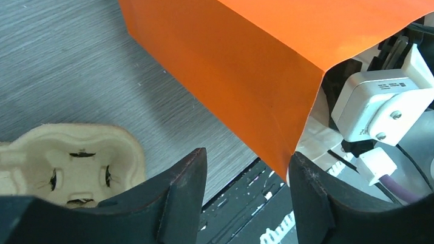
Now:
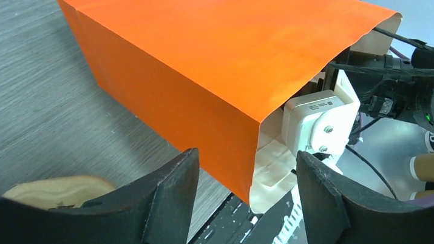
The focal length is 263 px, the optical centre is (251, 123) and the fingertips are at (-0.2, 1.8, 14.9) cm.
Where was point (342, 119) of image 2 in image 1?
[414, 106]
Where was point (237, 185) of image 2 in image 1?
[272, 154]
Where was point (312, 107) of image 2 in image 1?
[381, 85]
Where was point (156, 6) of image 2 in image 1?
out of view
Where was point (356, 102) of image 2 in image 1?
out of view
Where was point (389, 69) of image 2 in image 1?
out of view
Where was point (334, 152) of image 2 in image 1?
[390, 141]
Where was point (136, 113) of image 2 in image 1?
[166, 67]
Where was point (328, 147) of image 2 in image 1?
[387, 135]
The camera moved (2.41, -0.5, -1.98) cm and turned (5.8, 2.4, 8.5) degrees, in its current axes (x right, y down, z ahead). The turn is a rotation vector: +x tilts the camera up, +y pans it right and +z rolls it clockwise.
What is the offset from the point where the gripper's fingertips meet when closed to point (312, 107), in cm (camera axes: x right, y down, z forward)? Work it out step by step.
In image 1: (381, 85)
Lens distortion: small
With the camera's turn undone = (381, 85) rotated by (-5.8, -2.4, -8.5) degrees = (361, 95)
Shift in x = 361 - 312 = 49 px
Pixels from centre = 361 - 251 = 110 px
Depth = (focal length · move right - pixels from centre · move ahead) / shift = (263 · 2.41 - 110 · (-1.98)) / 49 = (633.83 - (-217.8)) / 49 = 851.63 / 49 = 17.4 cm
Right of the camera = (x - centre x) · depth / focal length = (312 - 251) · 17.4 / 263 = 4.0 cm
Down from the camera = (y - centre y) · depth / focal length = (107 - 123) · 17.4 / 263 = -1.1 cm
From the fingertips = (right, down, depth) - fingertips = (4.0, -1.1, 17.4) - (-0.2, 1.8, 14.9) = (4.2, -2.9, 2.5) cm
Between the fingers? no
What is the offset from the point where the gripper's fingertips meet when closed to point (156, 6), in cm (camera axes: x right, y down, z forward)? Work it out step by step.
In image 1: out of view, so can't triangulate
Depth by eye ≈ 22.9 cm
Right of the camera = (x - centre x) · depth / focal length = (156 - 251) · 22.9 / 263 = -8.3 cm
Down from the camera = (y - centre y) · depth / focal length = (6 - 123) · 22.9 / 263 = -10.2 cm
From the fingertips = (right, down, depth) - fingertips = (-8.3, -10.2, 22.9) - (-0.2, 1.8, 14.9) = (-8.1, -12.0, 8.0) cm
Between the fingers? no
